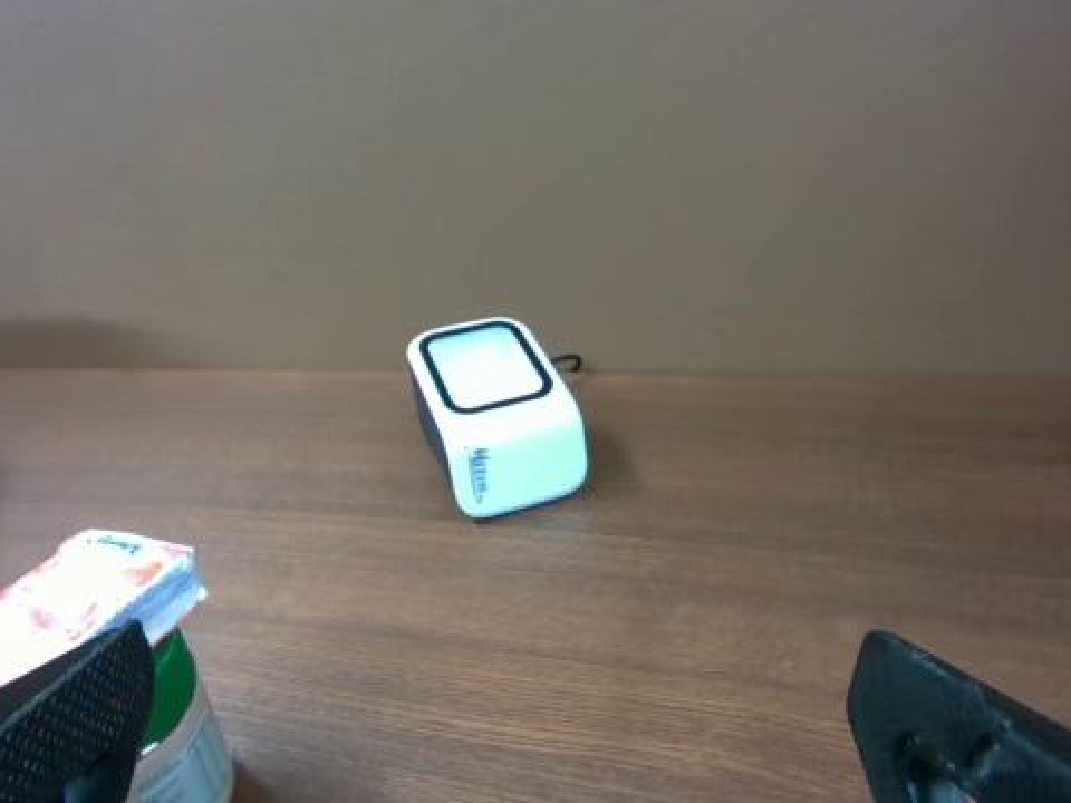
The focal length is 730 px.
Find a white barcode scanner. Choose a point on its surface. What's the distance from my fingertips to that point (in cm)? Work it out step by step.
Where the fingertips would meet: at (500, 665), depth ≈ 9.5 cm
White barcode scanner: at (500, 420), depth ≈ 44.2 cm
Ahead = object depth - fingertip depth = 44.2 - 9.5 = 34.7 cm
Right of the fingertips ≈ 0.0 cm
Down from the fingertips ≈ -2.2 cm
Distance = sqrt(ahead^2 + right^2 + down^2) = sqrt(34.7^2 + 0.0^2 + (-2.2)^2) = 34.8 cm
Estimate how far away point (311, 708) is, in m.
0.33
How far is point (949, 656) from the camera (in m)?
0.32
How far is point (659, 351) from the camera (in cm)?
61.9
